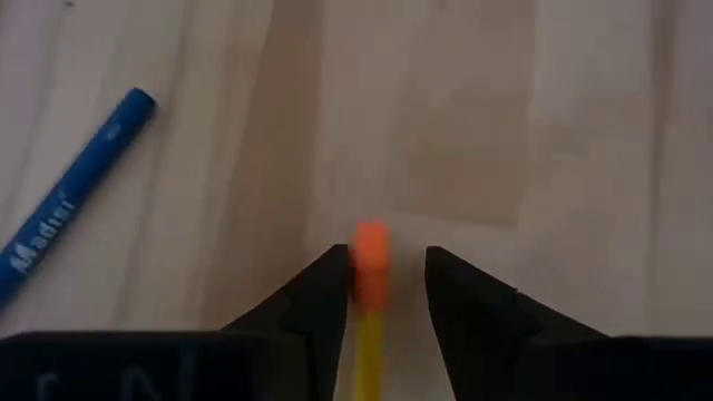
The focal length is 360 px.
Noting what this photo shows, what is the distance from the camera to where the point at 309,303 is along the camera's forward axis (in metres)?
0.069

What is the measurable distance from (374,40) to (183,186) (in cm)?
7.8

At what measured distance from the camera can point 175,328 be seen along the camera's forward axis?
10.2cm

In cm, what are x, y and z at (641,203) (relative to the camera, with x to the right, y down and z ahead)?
(9.6, 0.0, 12.1)

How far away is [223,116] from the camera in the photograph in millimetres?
112

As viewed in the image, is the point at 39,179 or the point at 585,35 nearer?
the point at 39,179

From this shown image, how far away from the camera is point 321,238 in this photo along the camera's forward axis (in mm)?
109

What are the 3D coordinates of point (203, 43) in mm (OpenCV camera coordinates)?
(-50, -51, 115)

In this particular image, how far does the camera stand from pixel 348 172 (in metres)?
0.113

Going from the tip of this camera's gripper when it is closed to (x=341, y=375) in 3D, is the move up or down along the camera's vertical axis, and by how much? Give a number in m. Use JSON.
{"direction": "down", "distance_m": 0.031}

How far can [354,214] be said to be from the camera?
0.111 meters

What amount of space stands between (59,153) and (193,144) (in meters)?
0.039

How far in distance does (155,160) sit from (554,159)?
12.8cm

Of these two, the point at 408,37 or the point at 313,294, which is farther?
the point at 408,37

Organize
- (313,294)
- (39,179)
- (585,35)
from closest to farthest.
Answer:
(313,294) < (39,179) < (585,35)

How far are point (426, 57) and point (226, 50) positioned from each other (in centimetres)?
6.6

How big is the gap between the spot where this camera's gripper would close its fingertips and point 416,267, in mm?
8

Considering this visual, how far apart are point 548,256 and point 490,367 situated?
0.061 metres

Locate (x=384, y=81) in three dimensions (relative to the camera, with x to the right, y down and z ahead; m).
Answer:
(0.009, -0.040, 0.119)

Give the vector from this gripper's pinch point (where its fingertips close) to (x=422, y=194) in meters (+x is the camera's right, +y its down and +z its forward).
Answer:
(0.010, -0.022, 0.005)

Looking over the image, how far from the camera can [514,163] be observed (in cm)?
11.9

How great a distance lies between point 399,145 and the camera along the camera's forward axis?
116 mm

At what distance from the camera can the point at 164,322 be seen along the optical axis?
10.2 cm

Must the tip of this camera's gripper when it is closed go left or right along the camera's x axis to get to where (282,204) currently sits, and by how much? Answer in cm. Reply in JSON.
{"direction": "left", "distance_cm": 3.3}

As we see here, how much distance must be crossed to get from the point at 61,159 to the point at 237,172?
52mm

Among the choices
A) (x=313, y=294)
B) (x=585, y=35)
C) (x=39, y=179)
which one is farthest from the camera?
(x=585, y=35)
